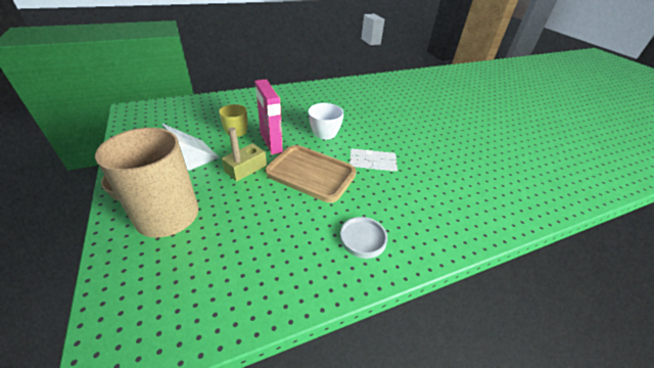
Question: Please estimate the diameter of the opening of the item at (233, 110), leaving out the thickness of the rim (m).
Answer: 0.049 m

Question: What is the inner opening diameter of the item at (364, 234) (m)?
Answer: 0.060 m

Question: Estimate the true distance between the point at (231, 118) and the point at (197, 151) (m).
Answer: 0.097 m

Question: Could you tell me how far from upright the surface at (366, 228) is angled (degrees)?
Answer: 88°

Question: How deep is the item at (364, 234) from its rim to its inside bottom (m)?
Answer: 0.008 m

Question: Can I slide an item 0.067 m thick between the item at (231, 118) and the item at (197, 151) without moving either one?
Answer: no

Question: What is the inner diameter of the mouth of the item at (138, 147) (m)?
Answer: 0.083 m

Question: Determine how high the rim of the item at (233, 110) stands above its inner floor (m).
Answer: 0.037 m

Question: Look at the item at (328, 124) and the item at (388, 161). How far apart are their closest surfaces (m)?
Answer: 0.048 m

